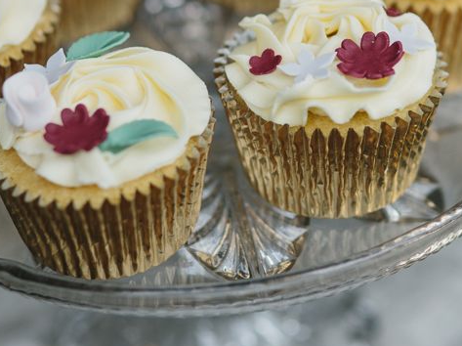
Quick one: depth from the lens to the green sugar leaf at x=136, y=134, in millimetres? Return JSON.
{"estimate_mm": 411}

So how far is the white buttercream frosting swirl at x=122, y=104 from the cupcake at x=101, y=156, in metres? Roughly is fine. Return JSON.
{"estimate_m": 0.02}

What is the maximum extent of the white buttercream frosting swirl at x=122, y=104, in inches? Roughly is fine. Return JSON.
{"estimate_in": 2}

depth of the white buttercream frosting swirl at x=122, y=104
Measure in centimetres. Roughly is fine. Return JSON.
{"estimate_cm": 42}

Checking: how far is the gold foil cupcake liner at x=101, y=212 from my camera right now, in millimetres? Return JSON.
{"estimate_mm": 414}

